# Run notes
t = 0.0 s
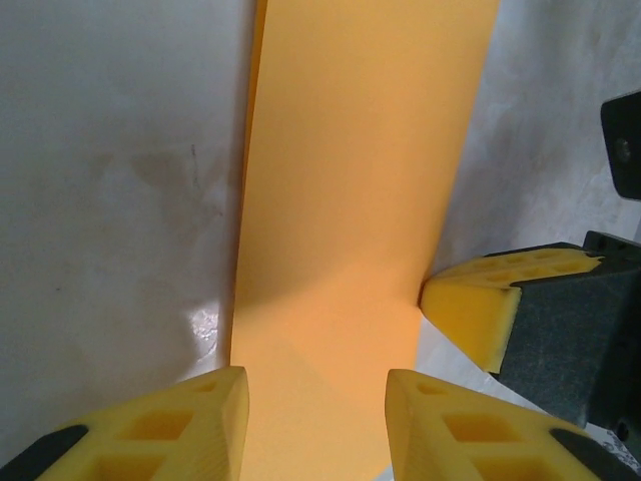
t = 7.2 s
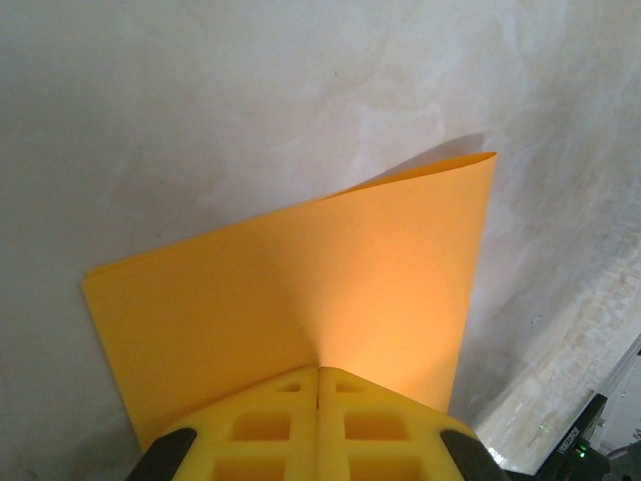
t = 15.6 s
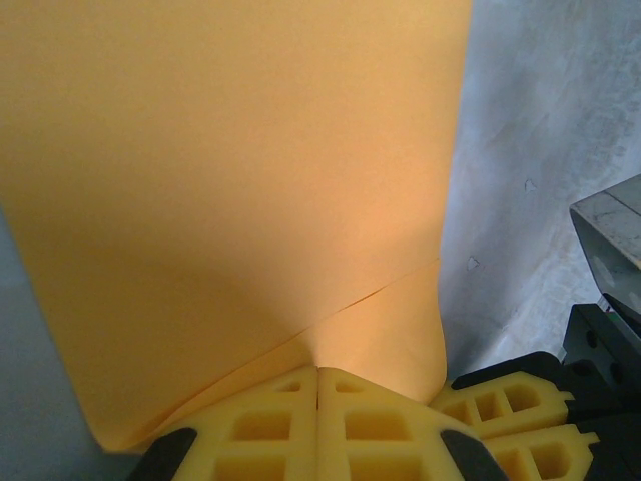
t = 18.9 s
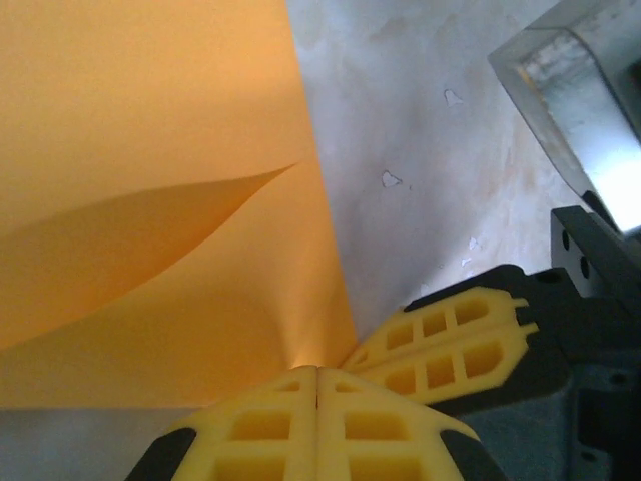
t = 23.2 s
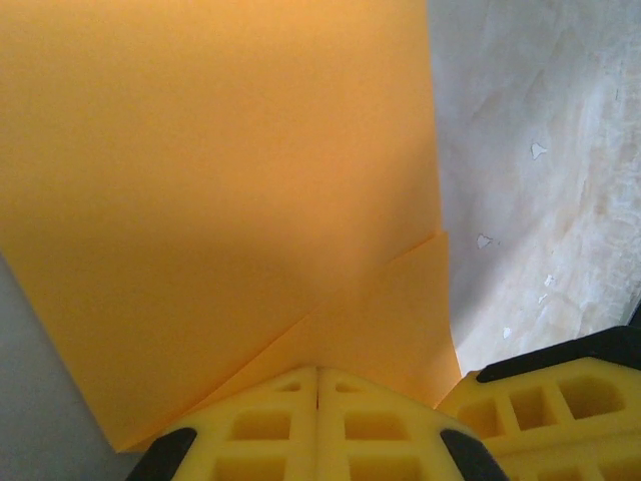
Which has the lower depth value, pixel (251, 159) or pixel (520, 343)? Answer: Pixel (251, 159).
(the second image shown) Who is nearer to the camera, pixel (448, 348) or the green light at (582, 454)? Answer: Pixel (448, 348).
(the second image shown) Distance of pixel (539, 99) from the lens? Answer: 11.7 cm.
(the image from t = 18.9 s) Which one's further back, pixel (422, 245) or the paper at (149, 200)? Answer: Pixel (422, 245).
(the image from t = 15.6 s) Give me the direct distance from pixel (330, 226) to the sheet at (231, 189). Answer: 2.6 cm.
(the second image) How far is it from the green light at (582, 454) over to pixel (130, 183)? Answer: 50.0 cm.
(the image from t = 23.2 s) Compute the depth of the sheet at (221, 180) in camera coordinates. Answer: 7.0 cm.
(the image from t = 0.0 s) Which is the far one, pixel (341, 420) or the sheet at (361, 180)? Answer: Pixel (341, 420).
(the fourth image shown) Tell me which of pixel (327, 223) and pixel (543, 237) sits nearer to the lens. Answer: Pixel (327, 223).
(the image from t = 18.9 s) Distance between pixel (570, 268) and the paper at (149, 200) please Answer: 12.0 cm.
